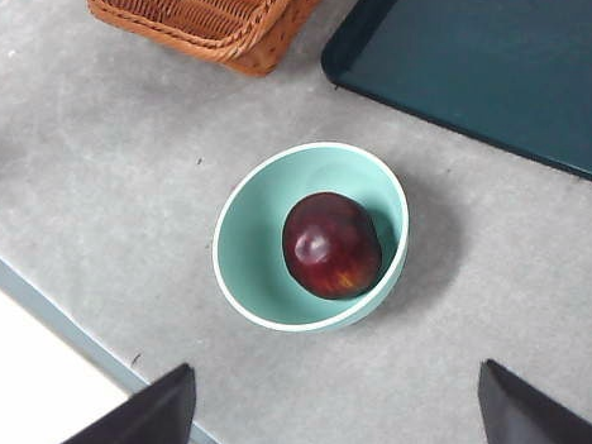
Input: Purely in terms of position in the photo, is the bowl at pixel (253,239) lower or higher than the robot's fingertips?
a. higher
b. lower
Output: a
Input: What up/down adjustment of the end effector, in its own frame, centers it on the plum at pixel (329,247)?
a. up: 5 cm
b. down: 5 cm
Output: b
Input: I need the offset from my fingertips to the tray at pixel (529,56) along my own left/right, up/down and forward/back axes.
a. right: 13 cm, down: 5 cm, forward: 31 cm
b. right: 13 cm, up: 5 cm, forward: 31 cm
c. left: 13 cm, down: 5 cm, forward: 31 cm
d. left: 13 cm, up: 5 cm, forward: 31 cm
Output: b
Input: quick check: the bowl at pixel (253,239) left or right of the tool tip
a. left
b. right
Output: a
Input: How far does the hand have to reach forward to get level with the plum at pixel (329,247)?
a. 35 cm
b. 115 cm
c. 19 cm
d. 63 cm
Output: c
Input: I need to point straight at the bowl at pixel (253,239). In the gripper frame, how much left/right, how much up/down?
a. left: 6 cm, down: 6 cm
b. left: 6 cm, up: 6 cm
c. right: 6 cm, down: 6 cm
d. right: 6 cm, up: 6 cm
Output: a
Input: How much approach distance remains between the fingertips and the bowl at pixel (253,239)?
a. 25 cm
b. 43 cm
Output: a
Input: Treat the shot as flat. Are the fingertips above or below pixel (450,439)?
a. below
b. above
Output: b
